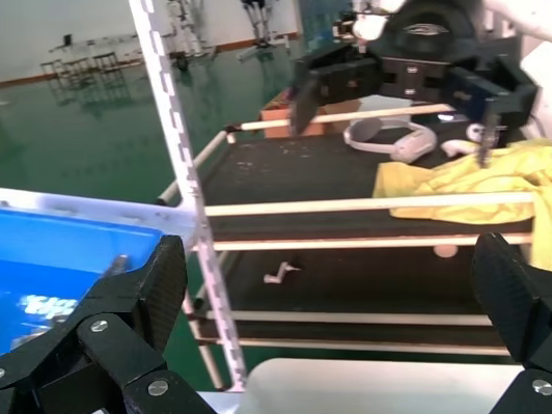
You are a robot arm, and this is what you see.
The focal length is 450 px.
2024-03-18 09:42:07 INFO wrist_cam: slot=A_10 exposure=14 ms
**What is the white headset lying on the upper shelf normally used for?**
It is normally worn on the head, as headphones are for listening to audio.

**How far into the scene is pixel x=232, y=222, counting from the camera? In metres, please. Leave out the unit.**
1.292

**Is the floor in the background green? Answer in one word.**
Yes

**Going by depth from the camera, is pixel x=71, y=364 the nearer one relative to pixel x=516, y=172? Answer yes or no.**
Yes

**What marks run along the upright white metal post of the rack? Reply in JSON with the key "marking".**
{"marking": "a row of slots"}

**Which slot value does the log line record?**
The log line records the slot as A_10.

**Which object, the yellow cloth at x=504, y=178 or pixel x=308, y=261, has more distance to the camera?**
pixel x=308, y=261

**Please estimate how far pixel x=374, y=375 lies from the yellow cloth at x=504, y=178. In metres, please. Leave out the unit.**
0.617

